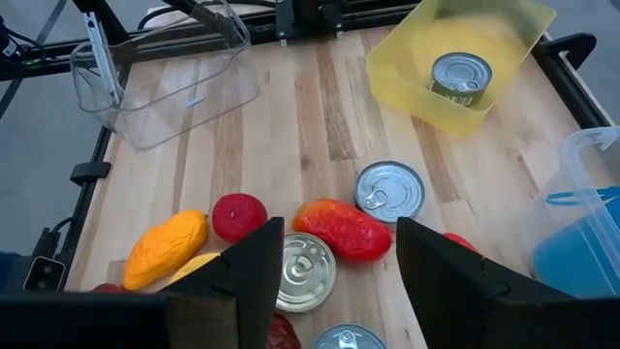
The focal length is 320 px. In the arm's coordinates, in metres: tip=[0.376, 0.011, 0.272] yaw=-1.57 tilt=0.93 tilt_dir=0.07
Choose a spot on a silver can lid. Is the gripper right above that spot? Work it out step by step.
Silver can lid: pixel (388, 184)
Spot straight below the gripper: (346, 326)
Gap right in the image ≈ 0.063 m
Gap up in the image ≈ 0.163 m
Image right, in the arm's axes = (cos(yaw), sin(yaw)) = (cos(-1.57), sin(-1.57)) = (0.001, -1.000)
Image up, in the arm's axes = (-sin(yaw), cos(yaw)) = (1.000, 0.001)
Move = gap right × image right + gap up × image up = 0.063 × (0.001, -1.000) + 0.163 × (1.000, 0.001) = (0.163, -0.063) m
Goal = tip + move = (0.376, 0.011) + (0.163, -0.063) = (0.539, -0.052) m
Distance to move = √(0.163² + (-0.063)²) = 0.175 m
Lined up (within 0.02 m)? 0.175 ≥ 0.02, so no
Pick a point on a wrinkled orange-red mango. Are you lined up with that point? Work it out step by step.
Wrinkled orange-red mango: pixel (170, 241)
Spot straight below the gripper: (346, 326)
Gap right in the image ≈ -0.203 m
Gap up in the image ≈ 0.092 m
Image right, in the arm's axes = (cos(yaw), sin(yaw)) = (cos(-1.57), sin(-1.57)) = (0.001, -1.000)
Image up, in the arm's axes = (-sin(yaw), cos(yaw)) = (1.000, 0.001)
Move = gap right × image right + gap up × image up = -0.203 × (0.001, -1.000) + 0.092 × (1.000, 0.001) = (0.092, 0.203) m
Goal = tip + move = (0.376, 0.011) + (0.092, 0.203) = (0.468, 0.214) m
Distance to move = √(0.092² + 0.203²) = 0.223 m
Lined up (within 0.02 m)? 0.223 ≥ 0.02, so no
